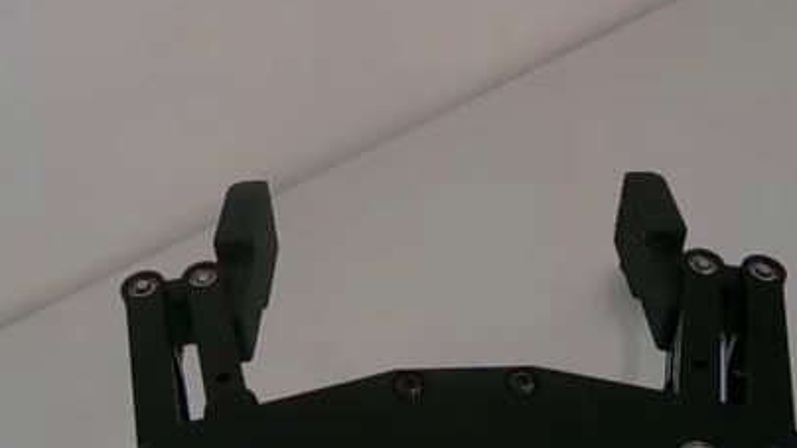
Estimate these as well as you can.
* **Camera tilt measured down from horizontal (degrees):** 36 deg
